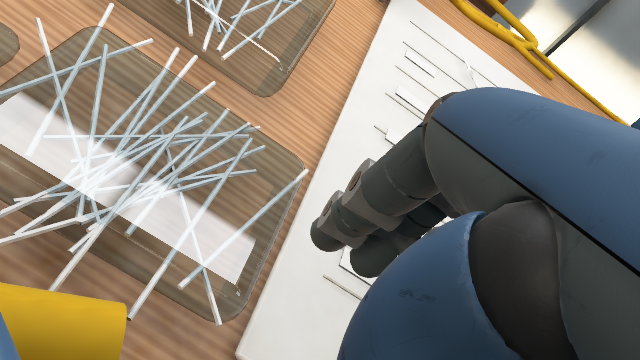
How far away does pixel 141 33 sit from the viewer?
882 millimetres

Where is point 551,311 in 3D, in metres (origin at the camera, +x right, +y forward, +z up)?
(0.045, 0.103, -0.025)

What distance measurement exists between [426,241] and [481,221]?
0.014m

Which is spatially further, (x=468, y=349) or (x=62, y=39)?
(x=62, y=39)

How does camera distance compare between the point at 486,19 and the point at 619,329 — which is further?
the point at 486,19

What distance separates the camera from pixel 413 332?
0.384 feet

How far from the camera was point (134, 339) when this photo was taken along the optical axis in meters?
0.588

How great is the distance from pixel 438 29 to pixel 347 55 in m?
0.439

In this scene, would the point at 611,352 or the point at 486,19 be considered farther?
the point at 486,19

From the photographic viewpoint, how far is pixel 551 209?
0.360ft

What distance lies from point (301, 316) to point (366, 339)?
587mm

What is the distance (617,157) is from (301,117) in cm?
88.3

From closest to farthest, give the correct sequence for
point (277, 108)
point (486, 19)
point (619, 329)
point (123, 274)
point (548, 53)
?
point (619, 329), point (123, 274), point (277, 108), point (486, 19), point (548, 53)

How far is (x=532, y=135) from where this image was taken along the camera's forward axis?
0.428 feet

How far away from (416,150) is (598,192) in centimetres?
11.0

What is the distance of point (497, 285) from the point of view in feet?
0.356

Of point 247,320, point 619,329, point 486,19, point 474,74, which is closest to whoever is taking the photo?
point 619,329

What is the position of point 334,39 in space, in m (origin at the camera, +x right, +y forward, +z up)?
(0.033, 1.207, 0.316)

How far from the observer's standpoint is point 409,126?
3.665 ft

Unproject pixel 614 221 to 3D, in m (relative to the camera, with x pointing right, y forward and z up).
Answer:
(0.051, 0.093, -0.007)

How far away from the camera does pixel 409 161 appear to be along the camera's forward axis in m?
0.213

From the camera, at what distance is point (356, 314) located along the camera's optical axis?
0.136 m

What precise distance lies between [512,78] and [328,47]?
2.262 feet
